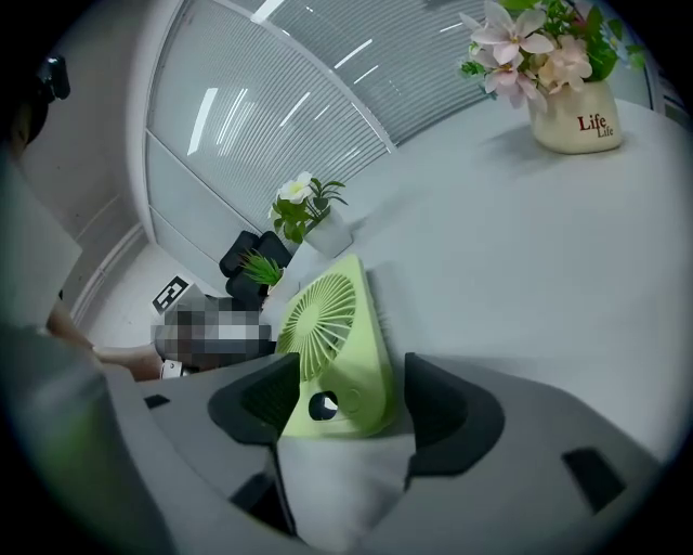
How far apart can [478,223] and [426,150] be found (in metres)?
0.363

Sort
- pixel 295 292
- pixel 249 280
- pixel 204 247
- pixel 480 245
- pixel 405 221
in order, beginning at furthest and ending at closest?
pixel 204 247 > pixel 249 280 > pixel 295 292 > pixel 405 221 > pixel 480 245

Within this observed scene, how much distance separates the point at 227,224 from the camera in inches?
47.45

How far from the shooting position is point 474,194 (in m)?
0.151

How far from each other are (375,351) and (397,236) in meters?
0.160

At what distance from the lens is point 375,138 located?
606mm

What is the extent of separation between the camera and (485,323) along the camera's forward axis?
0.279ft

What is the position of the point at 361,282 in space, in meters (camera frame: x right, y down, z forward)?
(0.008, 0.005, 0.121)

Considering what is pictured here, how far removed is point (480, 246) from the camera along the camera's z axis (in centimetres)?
11.7

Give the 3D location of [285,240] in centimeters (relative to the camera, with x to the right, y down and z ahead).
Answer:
(-49.9, -27.7, 120.5)

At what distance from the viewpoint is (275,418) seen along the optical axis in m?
0.059

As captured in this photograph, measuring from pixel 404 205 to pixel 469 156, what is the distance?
0.477 ft

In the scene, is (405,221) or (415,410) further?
(405,221)

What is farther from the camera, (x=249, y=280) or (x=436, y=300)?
(x=249, y=280)

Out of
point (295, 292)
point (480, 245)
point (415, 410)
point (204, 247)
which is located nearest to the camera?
point (415, 410)

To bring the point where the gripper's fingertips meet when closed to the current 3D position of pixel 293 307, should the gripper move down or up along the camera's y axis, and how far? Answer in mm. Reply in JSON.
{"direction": "up", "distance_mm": 24}

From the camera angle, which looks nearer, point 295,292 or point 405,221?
point 405,221

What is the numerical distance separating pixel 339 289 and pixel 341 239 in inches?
6.56

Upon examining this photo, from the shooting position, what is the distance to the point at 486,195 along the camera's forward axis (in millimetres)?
138

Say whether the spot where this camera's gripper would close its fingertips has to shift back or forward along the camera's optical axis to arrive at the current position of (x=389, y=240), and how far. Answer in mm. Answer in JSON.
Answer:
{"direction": "forward", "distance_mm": 110}

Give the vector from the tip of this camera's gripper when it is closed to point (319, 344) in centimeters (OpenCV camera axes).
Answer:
(-1.4, -0.5, 0.4)

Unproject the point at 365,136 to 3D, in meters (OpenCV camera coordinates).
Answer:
(0.070, -0.629, 0.606)

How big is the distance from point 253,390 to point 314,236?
23.7cm

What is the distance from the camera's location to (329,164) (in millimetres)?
735

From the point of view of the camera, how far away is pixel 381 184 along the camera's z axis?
0.388m

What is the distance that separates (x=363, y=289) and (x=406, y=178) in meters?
0.311

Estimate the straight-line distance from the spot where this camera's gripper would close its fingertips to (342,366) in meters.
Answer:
0.015
